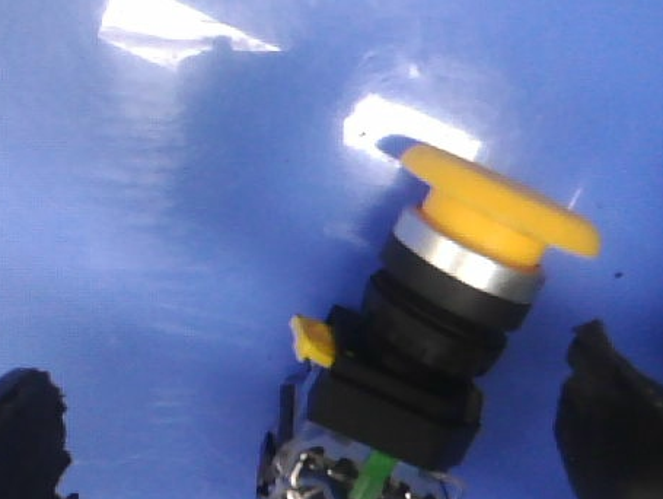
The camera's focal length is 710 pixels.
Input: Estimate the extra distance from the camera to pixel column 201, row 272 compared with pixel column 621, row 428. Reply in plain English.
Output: 6.3 centimetres behind.
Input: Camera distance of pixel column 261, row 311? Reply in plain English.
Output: About 15.7 centimetres from the camera.
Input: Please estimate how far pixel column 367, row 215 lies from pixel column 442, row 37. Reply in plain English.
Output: 4.0 centimetres
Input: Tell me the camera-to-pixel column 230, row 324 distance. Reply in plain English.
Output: Roughly 15.7 centimetres from the viewpoint.
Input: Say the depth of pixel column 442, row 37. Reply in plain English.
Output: It's about 14.7 centimetres away.
